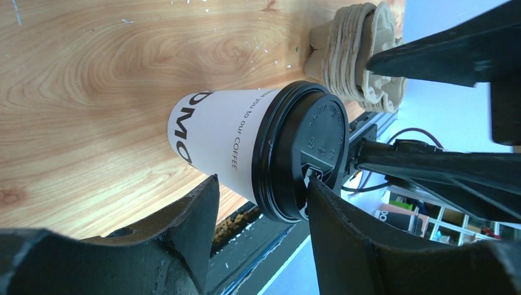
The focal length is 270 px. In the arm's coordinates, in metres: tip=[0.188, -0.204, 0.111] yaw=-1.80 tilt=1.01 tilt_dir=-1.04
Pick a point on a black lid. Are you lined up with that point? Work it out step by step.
Black lid: pixel (301, 141)
Where the gripper would land if it went straight down: (262, 181)
Error right in the picture ≈ 0.010 m
Error up in the picture ≈ 0.024 m
Picture right, in the arm's axes = (cos(yaw), sin(yaw)) = (cos(-1.80), sin(-1.80)) = (-0.227, -0.974)
Picture up, in the arm's axes = (-sin(yaw), cos(yaw)) = (0.974, -0.227)
Move = error right × picture right + error up × picture up = 0.010 × (-0.227, -0.974) + 0.024 × (0.974, -0.227) = (0.021, -0.015) m
Target = tip + move = (0.188, -0.204) + (0.021, -0.015) = (0.209, -0.219) m
Length of the move = √(0.021² + (-0.015)²) = 0.026 m
Lined up (within 0.02 m)? 0.026 ≥ 0.02, so no
